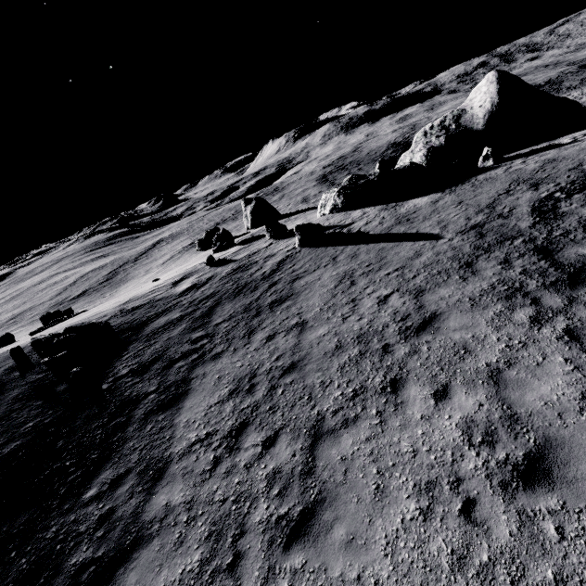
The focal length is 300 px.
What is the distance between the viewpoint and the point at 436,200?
1672cm

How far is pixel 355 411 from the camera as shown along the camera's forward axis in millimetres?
7035

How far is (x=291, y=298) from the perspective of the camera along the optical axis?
12648 millimetres

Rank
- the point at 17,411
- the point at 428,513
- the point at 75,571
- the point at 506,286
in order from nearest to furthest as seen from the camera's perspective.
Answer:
the point at 428,513, the point at 75,571, the point at 506,286, the point at 17,411

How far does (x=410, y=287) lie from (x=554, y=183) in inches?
378

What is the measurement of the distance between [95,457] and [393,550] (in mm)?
8071

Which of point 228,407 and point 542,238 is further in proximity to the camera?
point 542,238

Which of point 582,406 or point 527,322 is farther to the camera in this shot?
point 527,322

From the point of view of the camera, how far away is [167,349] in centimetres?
1223

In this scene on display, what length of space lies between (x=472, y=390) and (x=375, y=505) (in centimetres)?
318

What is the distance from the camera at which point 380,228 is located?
1587cm

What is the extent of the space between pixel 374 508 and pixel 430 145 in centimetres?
2979

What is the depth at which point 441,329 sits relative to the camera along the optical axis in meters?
8.26

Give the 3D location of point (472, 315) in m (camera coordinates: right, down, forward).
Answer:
(5.02, 0.64, 8.31)

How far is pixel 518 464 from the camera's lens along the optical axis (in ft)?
16.6

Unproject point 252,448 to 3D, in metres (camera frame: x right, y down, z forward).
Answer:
(-0.98, 3.75, 7.15)

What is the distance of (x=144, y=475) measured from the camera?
7515 mm

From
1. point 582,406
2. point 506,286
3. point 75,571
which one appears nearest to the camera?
point 582,406

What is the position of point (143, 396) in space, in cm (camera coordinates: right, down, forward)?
(-509, 351, 1006)

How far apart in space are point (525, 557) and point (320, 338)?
6.44 meters

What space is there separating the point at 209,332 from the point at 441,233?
11.0 m

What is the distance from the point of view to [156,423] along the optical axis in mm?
8908

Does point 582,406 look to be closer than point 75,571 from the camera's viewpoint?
Yes
